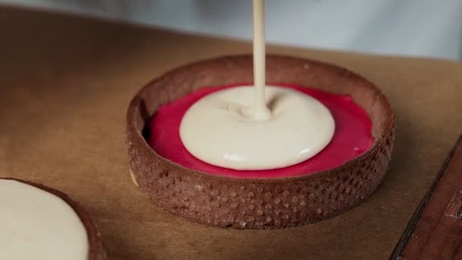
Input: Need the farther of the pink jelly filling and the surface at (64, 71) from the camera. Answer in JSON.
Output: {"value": "surface at (64, 71)"}
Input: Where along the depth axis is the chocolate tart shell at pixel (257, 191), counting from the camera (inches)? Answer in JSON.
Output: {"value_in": 10.8}
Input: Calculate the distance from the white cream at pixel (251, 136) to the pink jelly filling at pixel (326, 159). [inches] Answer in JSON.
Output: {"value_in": 1.0}
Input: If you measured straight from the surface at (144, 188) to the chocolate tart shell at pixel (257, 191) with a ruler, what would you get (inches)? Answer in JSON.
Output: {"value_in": 1.7}
